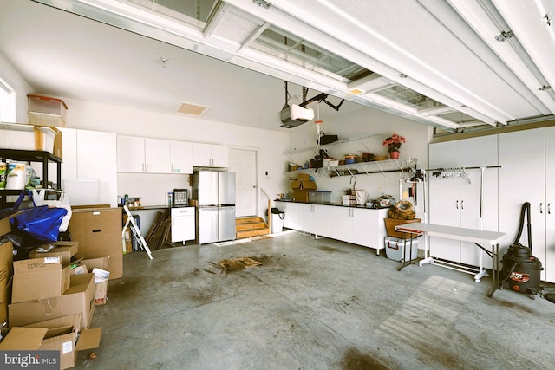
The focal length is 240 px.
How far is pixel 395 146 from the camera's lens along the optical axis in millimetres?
4688

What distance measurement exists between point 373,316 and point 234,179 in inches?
167

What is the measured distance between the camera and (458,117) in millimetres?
3678

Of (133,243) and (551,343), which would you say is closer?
(551,343)

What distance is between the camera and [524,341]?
2.12 m

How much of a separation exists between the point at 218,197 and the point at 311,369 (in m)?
4.39

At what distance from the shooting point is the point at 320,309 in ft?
8.71

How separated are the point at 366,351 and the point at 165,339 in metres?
1.72

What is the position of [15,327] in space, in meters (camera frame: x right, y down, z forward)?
(-1.92, 1.04, 1.79)

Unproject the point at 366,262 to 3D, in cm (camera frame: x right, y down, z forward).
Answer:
(156, 135, 429)

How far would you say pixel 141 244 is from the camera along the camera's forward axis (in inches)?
197

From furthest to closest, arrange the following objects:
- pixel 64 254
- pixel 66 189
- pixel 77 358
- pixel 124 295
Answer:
pixel 66 189
pixel 124 295
pixel 64 254
pixel 77 358

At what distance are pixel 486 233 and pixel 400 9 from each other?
11.1 ft

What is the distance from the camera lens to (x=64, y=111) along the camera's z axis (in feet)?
14.0

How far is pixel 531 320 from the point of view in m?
2.45

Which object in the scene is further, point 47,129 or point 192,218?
point 192,218

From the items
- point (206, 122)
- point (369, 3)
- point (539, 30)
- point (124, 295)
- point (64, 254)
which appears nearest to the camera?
point (369, 3)

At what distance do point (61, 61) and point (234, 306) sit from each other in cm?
383

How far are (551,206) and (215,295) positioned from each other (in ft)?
14.8

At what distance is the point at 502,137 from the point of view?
3.58 m

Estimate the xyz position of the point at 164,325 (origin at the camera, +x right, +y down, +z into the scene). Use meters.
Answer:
(-1.09, 1.36, 2.37)

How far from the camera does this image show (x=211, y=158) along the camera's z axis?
5.96 m
